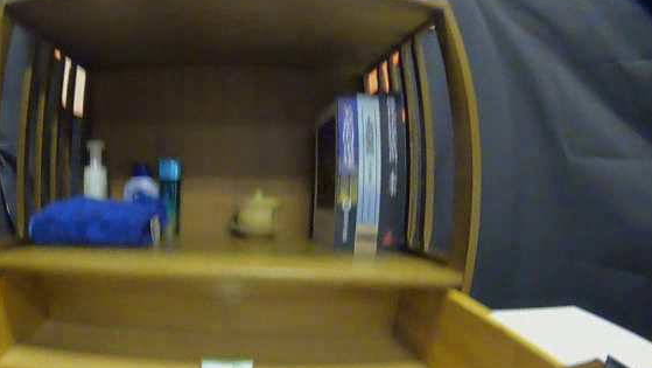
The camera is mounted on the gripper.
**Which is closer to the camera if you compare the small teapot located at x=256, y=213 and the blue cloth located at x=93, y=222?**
The blue cloth

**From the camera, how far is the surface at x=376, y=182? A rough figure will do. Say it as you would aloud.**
Five hundred seventy-three millimetres

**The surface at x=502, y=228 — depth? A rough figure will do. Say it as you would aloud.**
One thousand three hundred one millimetres

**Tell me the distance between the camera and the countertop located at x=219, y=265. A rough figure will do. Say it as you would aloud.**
Three hundred seventy-six millimetres

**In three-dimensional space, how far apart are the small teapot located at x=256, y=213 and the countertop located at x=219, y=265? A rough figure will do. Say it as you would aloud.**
Two hundred fifty-seven millimetres

